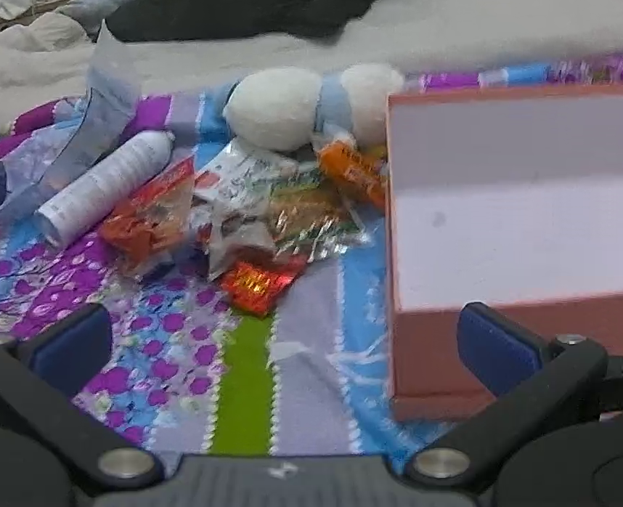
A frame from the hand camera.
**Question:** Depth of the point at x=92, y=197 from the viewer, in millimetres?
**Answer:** About 609mm.

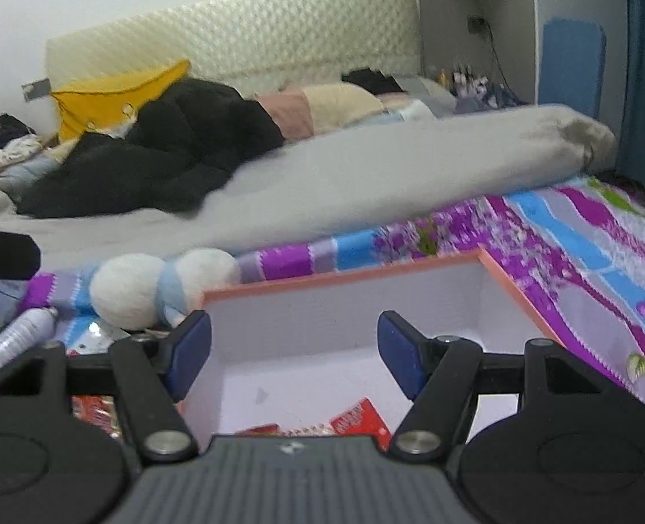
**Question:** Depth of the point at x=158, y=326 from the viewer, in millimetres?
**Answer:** About 567mm.

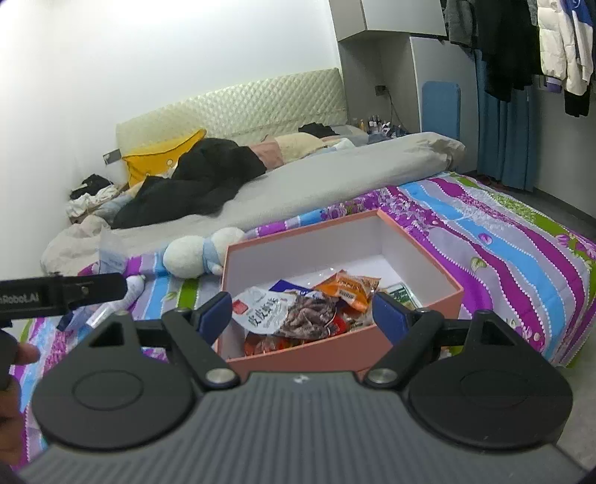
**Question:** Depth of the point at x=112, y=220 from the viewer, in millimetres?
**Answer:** About 1058mm.

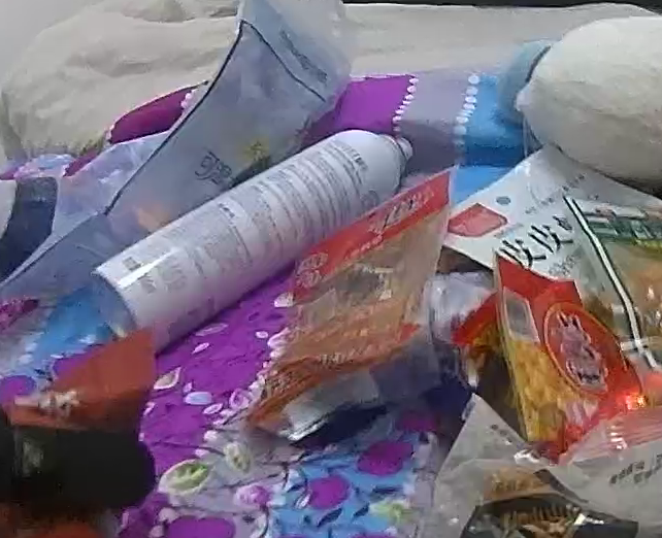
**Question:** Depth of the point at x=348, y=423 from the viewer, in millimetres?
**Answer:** About 332mm.

